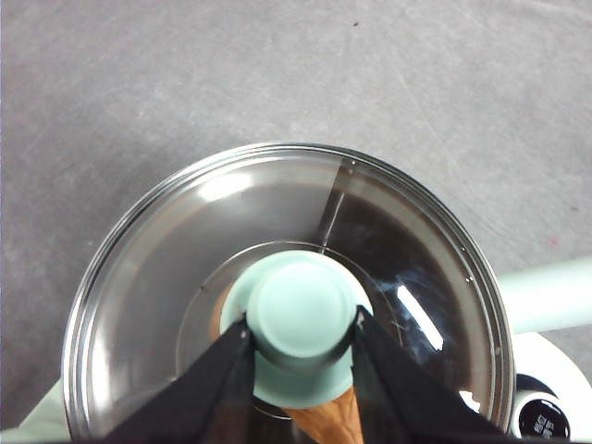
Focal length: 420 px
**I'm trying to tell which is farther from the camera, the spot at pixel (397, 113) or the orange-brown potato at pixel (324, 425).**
the spot at pixel (397, 113)

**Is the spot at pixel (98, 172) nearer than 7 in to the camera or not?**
no

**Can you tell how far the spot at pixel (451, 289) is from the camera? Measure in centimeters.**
17.4 cm

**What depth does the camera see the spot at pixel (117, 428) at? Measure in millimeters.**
70 mm

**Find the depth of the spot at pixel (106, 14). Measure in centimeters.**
38.5 cm

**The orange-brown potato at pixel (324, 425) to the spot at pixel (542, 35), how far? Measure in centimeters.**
42.3 cm

